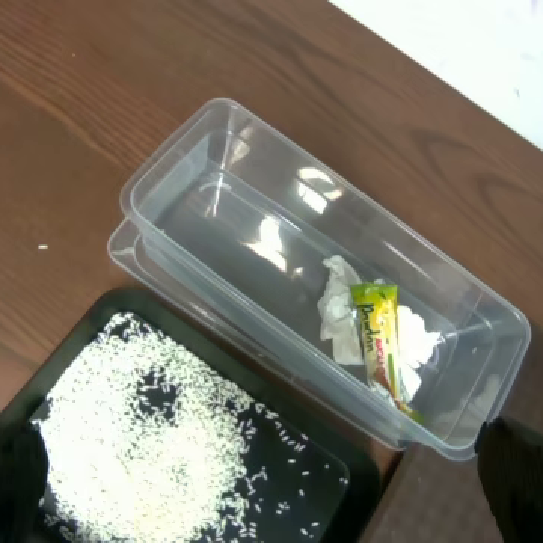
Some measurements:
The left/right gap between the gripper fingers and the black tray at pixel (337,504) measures 6.6 centimeters to the right.
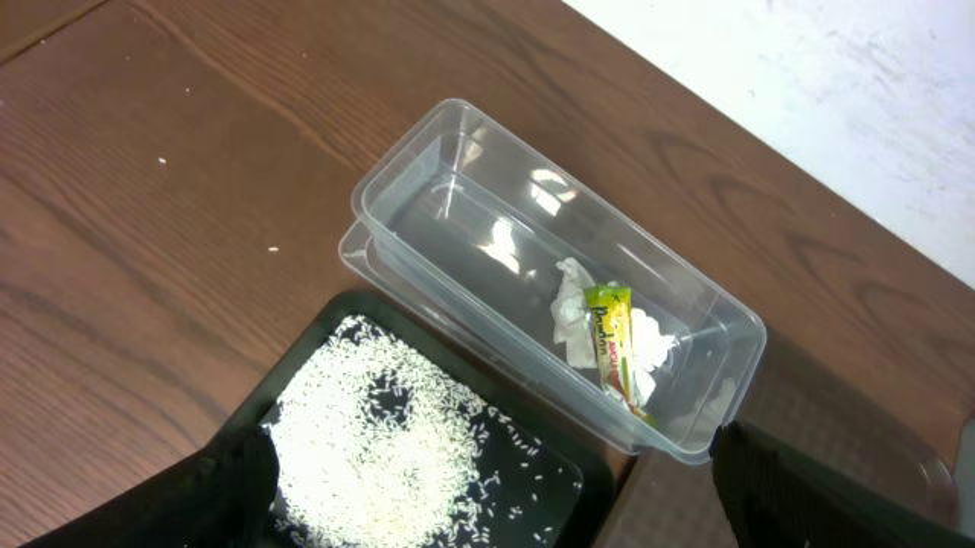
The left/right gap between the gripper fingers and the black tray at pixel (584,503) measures 7.8 centimeters to the right.
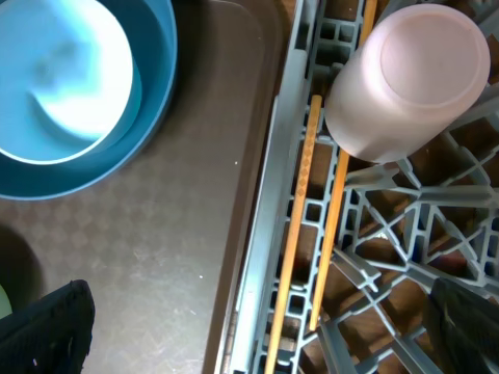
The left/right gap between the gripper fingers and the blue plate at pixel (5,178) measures 17.9 centimeters to the left.
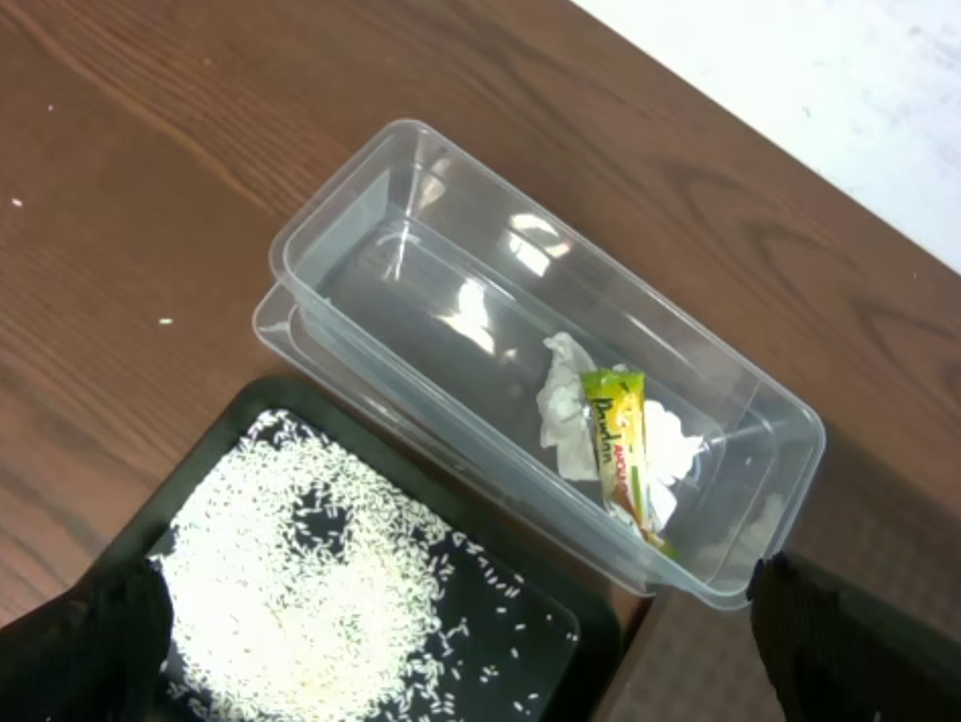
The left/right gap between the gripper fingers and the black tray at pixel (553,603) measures 6.3 centimeters to the right.
